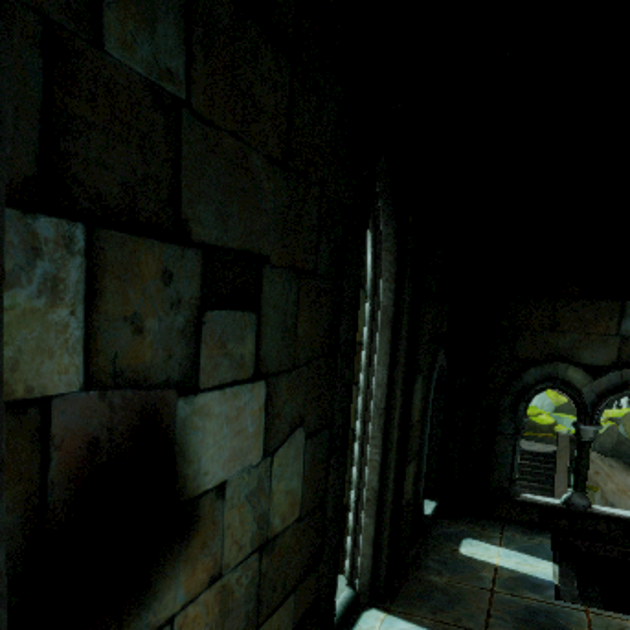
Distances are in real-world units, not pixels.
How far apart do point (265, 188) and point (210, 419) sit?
1035mm

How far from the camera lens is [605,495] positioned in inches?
1009

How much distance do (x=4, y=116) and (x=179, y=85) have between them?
4.59 ft

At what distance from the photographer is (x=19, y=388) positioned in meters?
1.42

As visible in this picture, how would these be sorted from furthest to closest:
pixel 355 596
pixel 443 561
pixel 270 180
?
pixel 443 561 > pixel 355 596 > pixel 270 180

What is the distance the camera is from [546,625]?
212 inches

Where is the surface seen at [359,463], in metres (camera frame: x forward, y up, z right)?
(5.72, -1.51, 0.44)

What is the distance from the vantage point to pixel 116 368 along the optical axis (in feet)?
5.76

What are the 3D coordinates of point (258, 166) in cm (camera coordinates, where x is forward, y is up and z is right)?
(257, 60, -24)

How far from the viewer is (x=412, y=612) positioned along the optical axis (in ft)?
18.0

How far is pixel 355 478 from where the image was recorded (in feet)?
18.8

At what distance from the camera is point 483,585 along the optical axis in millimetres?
6185

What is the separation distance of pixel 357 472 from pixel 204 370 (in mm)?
3851

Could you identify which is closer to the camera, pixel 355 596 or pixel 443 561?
pixel 355 596

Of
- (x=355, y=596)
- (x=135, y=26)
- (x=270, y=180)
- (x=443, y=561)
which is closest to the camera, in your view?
(x=135, y=26)

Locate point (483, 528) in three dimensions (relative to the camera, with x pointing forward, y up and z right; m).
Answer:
(7.98, -3.04, 2.40)

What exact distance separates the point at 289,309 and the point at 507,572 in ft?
17.4

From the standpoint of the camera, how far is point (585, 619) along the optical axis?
18.2 ft

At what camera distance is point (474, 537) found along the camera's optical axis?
7.61m

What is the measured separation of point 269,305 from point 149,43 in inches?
47.0

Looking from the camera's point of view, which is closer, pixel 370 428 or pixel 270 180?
pixel 270 180

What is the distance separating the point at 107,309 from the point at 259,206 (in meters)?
1.05
